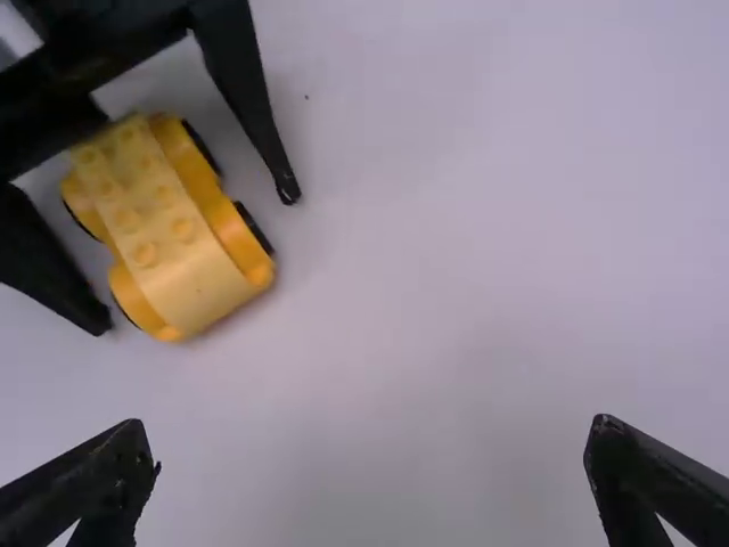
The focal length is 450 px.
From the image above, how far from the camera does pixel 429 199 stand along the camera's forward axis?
0.202m

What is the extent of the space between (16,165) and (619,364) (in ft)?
0.825

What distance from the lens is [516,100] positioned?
213 mm

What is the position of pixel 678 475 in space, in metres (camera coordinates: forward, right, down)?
(0.066, 0.047, 0.030)

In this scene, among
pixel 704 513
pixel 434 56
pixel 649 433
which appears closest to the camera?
pixel 704 513

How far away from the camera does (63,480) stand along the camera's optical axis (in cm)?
7.0

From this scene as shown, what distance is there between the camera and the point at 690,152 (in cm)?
20.1

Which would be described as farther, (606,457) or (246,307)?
(246,307)

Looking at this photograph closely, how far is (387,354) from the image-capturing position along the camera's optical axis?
0.184 meters

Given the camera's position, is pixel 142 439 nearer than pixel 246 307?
Yes

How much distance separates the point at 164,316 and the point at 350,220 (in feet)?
0.284

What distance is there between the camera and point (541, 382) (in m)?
0.178

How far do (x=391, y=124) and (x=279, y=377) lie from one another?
127 mm

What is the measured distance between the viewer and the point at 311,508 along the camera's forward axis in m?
0.170

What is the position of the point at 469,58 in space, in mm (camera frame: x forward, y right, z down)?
(221, 52, -109)

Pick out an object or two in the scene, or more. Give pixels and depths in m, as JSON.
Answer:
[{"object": "car", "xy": [172, 228], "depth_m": 0.162}]

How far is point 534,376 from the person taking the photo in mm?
179

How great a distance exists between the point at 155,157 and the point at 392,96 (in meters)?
0.113
